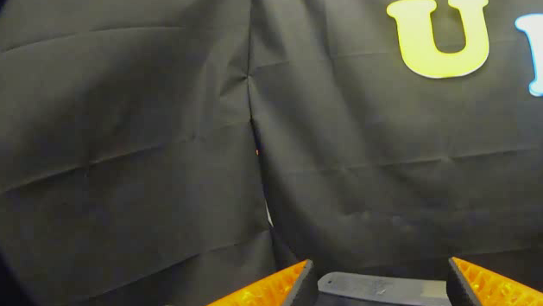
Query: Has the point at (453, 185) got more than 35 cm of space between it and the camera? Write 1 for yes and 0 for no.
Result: 1
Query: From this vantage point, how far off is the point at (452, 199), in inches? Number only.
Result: 28.4
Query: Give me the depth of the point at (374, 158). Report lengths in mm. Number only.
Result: 827
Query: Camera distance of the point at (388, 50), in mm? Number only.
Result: 771
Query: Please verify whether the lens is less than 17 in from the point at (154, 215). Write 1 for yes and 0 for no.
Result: 0
